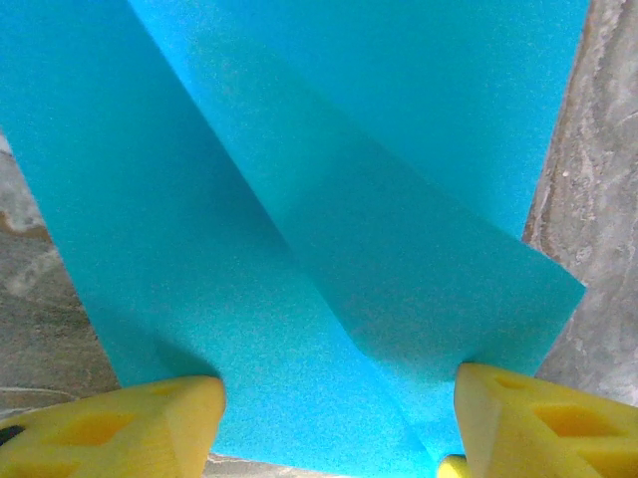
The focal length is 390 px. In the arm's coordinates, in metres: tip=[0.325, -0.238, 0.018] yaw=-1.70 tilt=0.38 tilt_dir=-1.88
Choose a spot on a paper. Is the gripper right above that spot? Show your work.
Paper: at (300, 199)
Spot straight below the gripper: (324, 376)
Offset right in the picture ~ -0.004 m
Offset up in the picture ~ 0.047 m
Picture right, in the arm's axes = (cos(yaw), sin(yaw)) = (cos(-1.70), sin(-1.70)) = (-0.129, -0.992)
Picture up, in the arm's axes = (-sin(yaw), cos(yaw)) = (0.992, -0.129)
Move = offset right * picture right + offset up * picture up = -0.004 * (-0.129, -0.992) + 0.047 * (0.992, -0.129) = (0.047, -0.002) m
Target = tip + move = (0.325, -0.238) + (0.047, -0.002) = (0.372, -0.240) m
Length of the move = sqrt(0.047**2 + (-0.002)**2) = 0.047 m
Lined up (within 0.02 m)? 0.047 >= 0.02, so no
